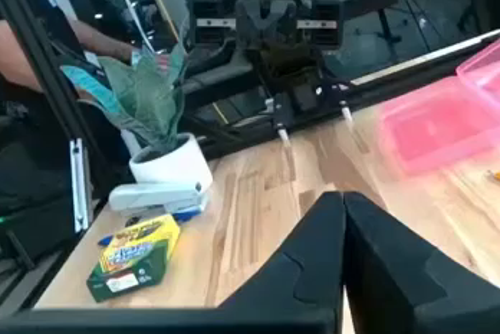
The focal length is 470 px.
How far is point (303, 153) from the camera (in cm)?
67.8
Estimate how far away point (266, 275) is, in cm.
6.7
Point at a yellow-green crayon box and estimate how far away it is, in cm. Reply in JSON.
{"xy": [128, 268], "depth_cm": 47.5}
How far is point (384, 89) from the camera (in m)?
0.778
